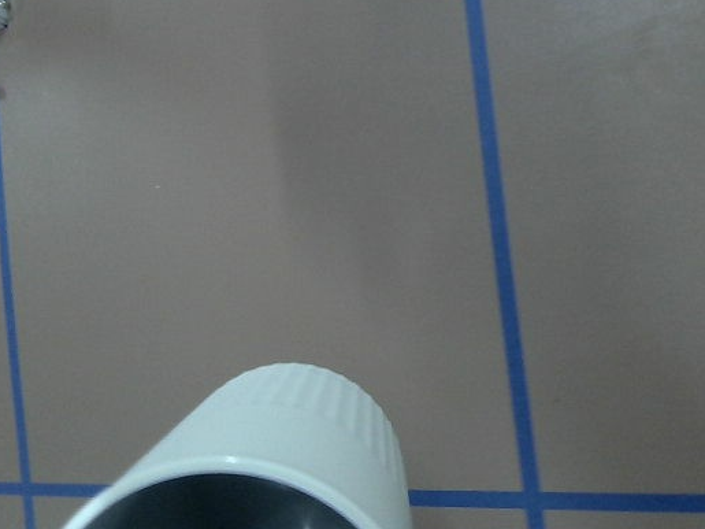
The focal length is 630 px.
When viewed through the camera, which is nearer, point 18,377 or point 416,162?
point 416,162

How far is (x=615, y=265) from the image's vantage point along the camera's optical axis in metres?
0.353

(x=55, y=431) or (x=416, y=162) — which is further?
(x=55, y=431)

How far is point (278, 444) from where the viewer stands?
14.0 cm

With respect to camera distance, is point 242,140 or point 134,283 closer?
point 242,140

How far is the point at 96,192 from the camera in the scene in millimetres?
483

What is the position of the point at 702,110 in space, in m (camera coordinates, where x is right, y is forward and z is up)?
(0.190, 0.337, 0.083)

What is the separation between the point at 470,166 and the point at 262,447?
0.279 m

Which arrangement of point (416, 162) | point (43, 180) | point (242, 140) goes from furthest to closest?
point (43, 180) → point (242, 140) → point (416, 162)

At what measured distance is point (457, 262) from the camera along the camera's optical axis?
0.385 m

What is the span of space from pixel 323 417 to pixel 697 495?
0.904ft

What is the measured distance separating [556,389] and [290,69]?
26.6 cm

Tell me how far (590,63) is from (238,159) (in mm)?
235

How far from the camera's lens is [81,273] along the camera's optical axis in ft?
1.599

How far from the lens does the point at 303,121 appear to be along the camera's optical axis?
42.2cm

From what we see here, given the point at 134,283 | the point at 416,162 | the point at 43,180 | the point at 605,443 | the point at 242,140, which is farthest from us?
the point at 43,180

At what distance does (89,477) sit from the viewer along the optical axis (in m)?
0.484

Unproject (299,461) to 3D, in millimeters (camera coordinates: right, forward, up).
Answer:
(-11, 136, -42)

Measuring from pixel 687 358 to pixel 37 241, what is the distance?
1.528 ft

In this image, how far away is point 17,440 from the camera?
20.08 inches

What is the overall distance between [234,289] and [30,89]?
9.82 inches

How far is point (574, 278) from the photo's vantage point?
36.0 cm

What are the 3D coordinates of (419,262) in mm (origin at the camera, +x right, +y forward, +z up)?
(42, 393, 1)
